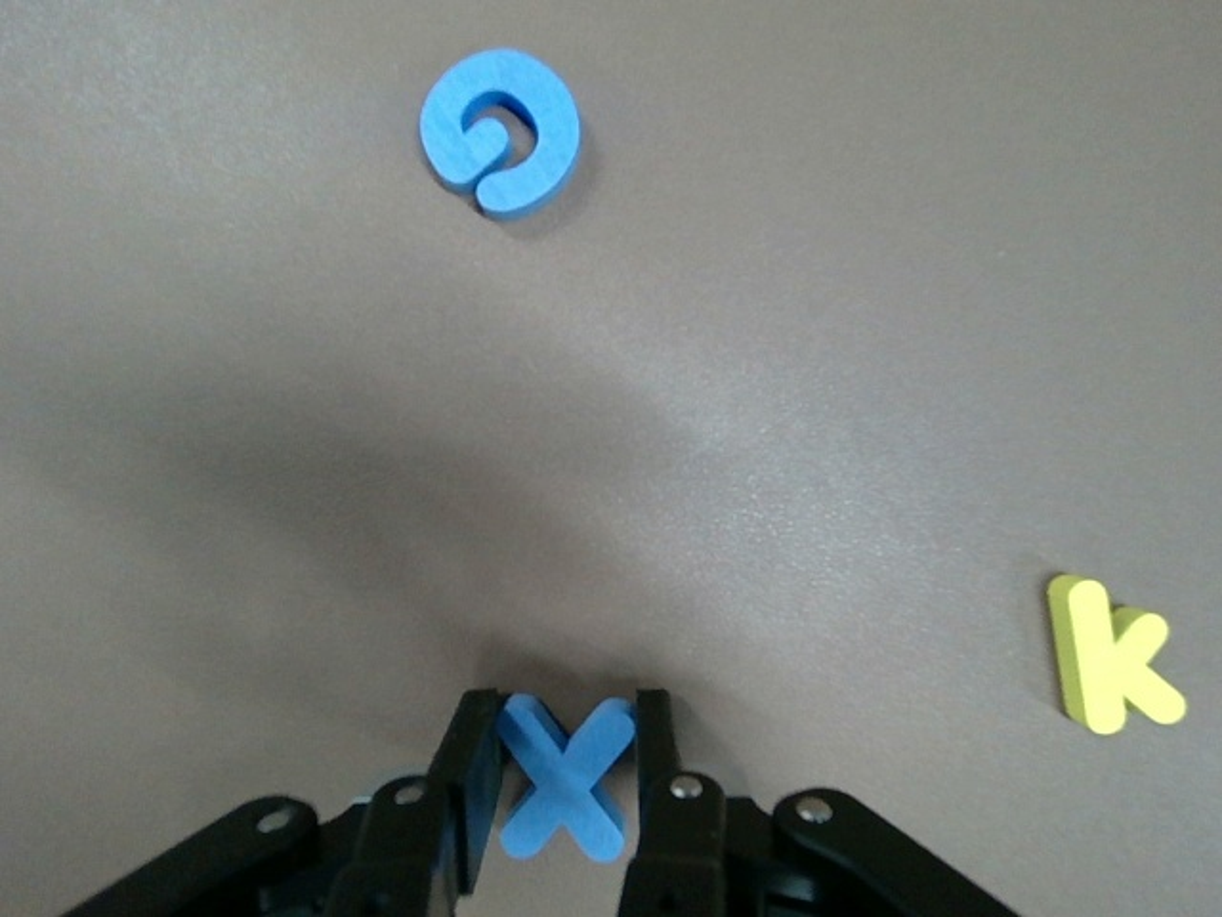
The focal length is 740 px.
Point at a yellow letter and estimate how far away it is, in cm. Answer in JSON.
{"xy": [1104, 650], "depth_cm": 15.5}
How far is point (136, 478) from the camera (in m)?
0.153
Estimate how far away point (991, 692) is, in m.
0.161
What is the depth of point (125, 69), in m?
0.152
